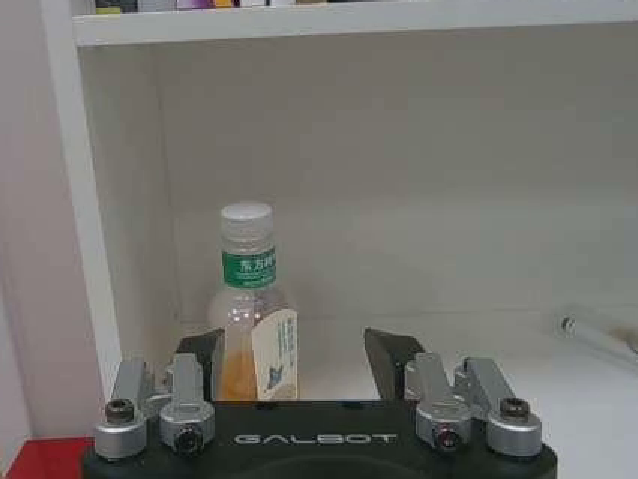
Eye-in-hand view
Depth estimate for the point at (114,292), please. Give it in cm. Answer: 41.1 centimeters
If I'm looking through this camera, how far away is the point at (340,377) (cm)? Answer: 58.4 centimeters
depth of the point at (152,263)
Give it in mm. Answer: 533 millimeters
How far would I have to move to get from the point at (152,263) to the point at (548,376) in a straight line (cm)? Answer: 38.7 centimeters
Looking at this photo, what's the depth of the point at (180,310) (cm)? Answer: 66.8 centimeters
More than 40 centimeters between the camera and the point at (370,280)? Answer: yes
